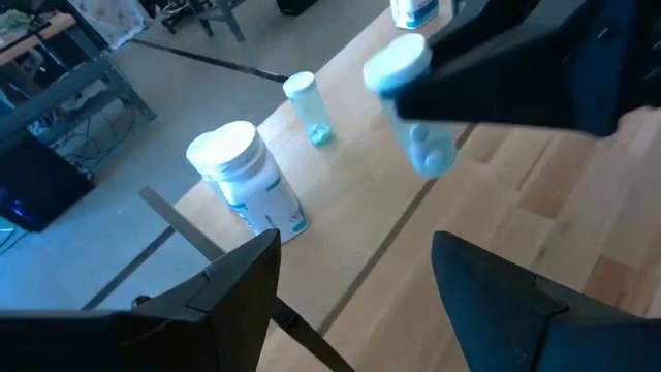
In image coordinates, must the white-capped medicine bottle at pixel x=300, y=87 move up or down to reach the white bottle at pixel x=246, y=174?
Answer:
down
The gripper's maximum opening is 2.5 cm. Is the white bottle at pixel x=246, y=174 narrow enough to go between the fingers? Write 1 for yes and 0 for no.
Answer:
0
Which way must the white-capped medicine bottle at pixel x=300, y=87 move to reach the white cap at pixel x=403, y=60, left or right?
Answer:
right
